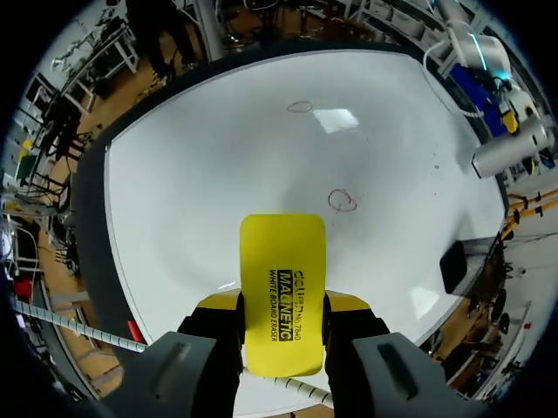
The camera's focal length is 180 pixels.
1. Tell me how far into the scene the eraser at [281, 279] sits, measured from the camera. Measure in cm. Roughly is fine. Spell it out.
ten centimetres
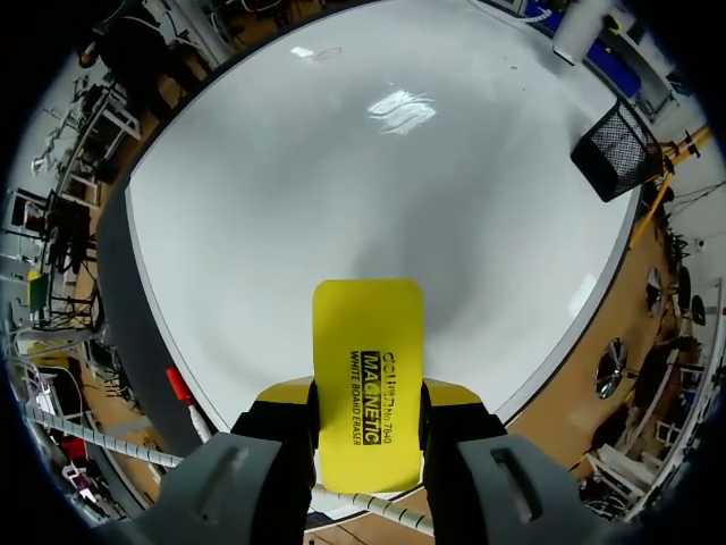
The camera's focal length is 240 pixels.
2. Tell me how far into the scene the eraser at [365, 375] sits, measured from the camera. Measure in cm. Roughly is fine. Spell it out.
nine centimetres
